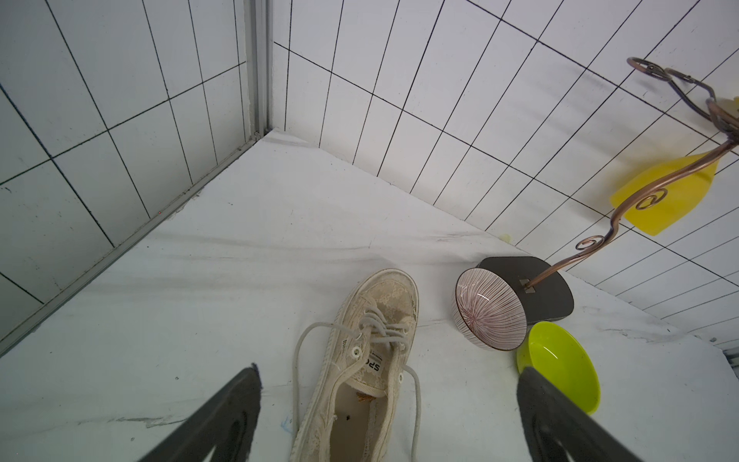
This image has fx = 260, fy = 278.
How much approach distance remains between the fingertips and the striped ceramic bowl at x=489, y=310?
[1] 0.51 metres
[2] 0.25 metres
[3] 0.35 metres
[2]
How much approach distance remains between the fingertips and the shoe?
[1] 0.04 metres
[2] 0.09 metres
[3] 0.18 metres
[2]
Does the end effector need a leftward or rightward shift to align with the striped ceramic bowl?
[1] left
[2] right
[2]
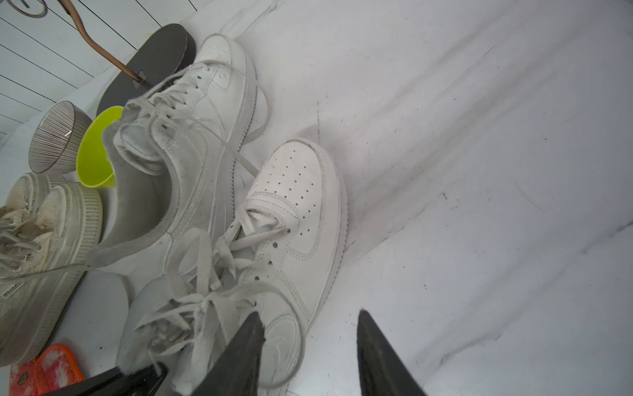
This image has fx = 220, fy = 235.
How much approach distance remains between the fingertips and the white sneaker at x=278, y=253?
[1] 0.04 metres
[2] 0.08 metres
[2]
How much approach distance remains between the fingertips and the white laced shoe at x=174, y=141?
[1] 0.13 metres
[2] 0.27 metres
[1]
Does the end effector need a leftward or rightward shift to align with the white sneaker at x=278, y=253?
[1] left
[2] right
[1]
